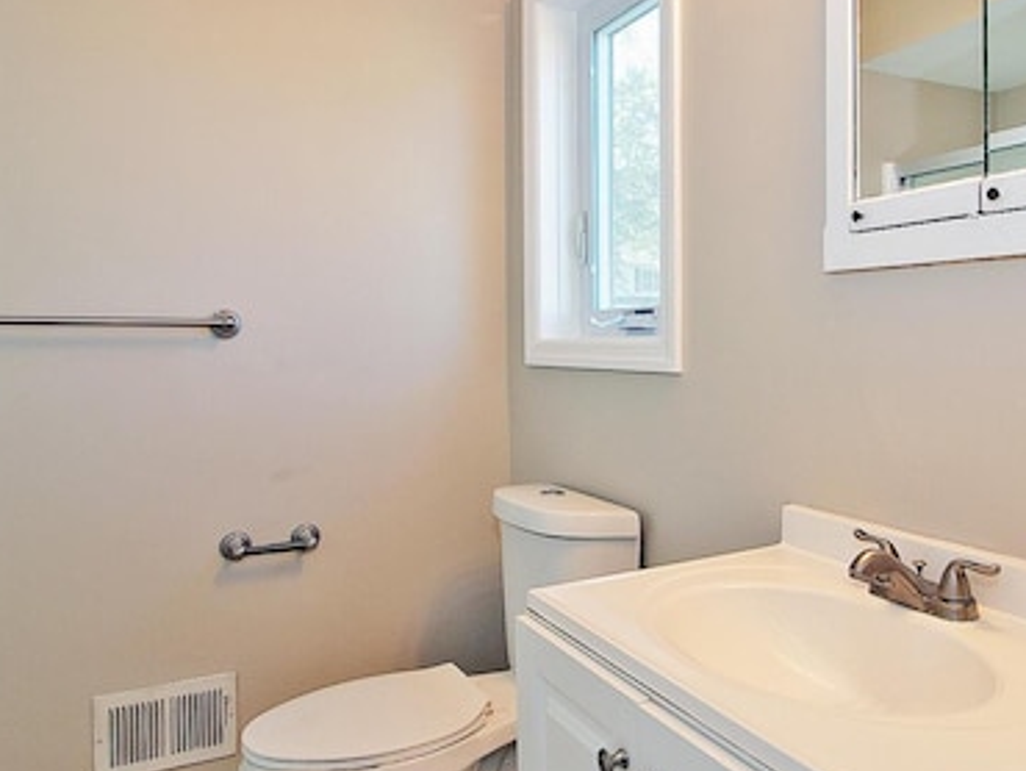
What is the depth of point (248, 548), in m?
1.801
